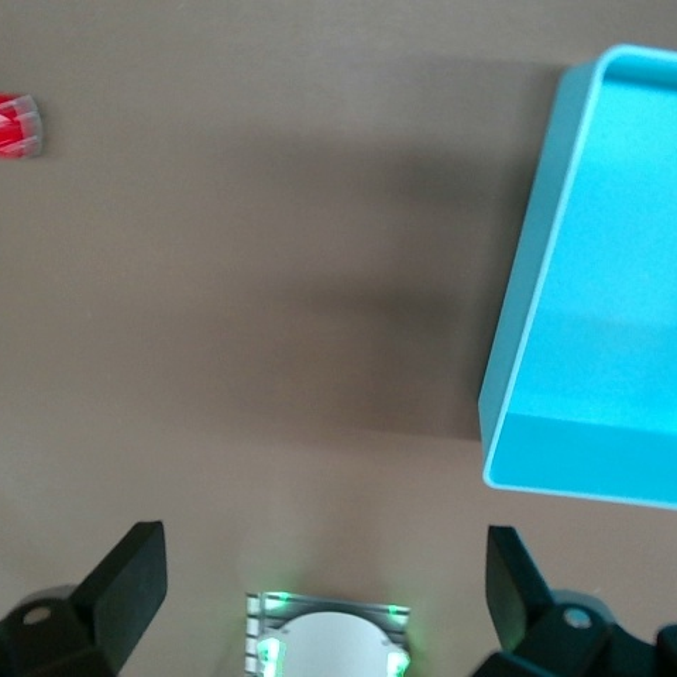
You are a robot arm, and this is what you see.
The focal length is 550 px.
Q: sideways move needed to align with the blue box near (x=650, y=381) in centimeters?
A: 28.0 right
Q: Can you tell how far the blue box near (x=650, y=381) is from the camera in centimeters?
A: 50.9
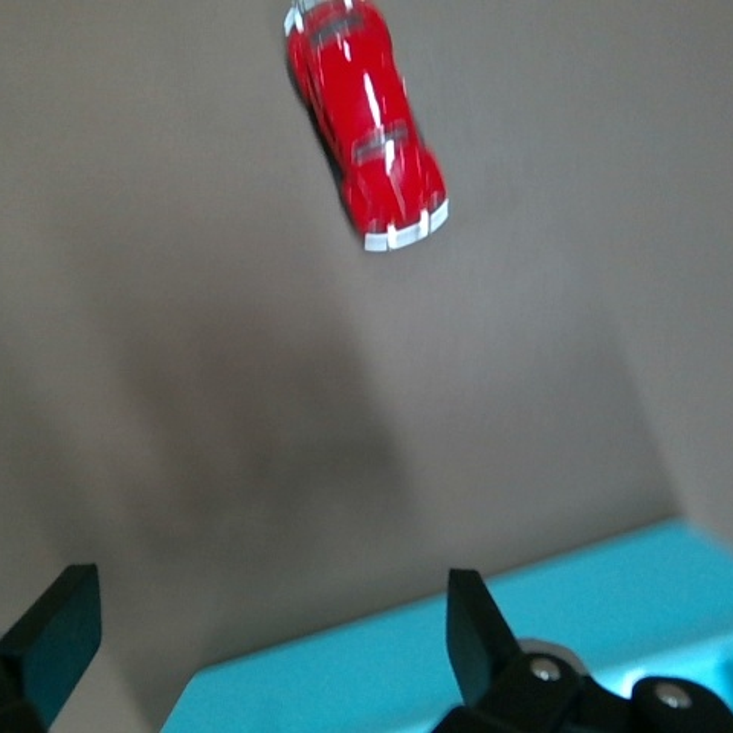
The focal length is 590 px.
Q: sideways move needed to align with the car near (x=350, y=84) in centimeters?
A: 2.6 right
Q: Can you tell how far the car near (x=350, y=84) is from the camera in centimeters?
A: 26.2
